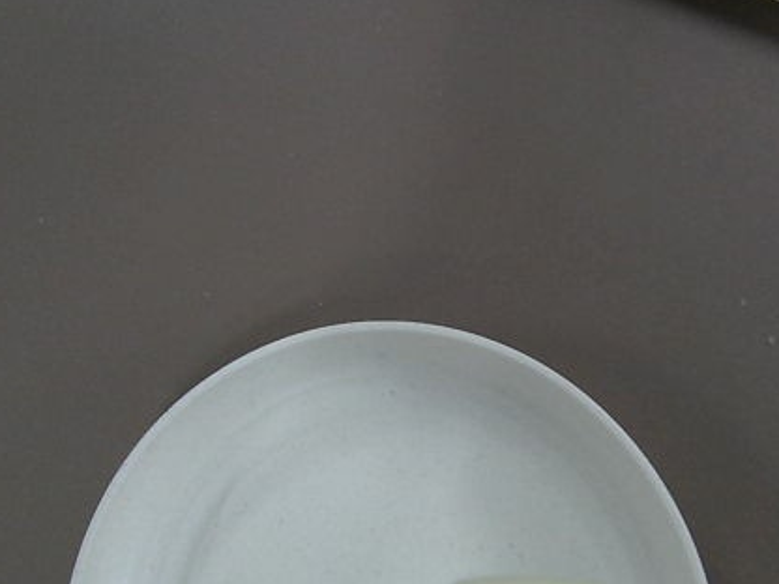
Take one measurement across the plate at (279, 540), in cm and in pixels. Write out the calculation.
Actual size ~ 18.7 cm
Edges: (79, 559), (697, 559)
Size in the image = 697 - 79 = 618 px
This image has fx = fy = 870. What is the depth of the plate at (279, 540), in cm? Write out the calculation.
Distance from the camera = focal length * actual size / size in the image = 870 * 18.7 / 618 = 26.3 cm
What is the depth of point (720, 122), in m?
0.286
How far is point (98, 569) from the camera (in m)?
0.272
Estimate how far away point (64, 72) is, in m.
0.344
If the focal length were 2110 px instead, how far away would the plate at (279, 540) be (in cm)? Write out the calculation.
Distance from the camera = focal length * actual size / size in the image = 2110 * 18.7 / 618 = 63.8 cm
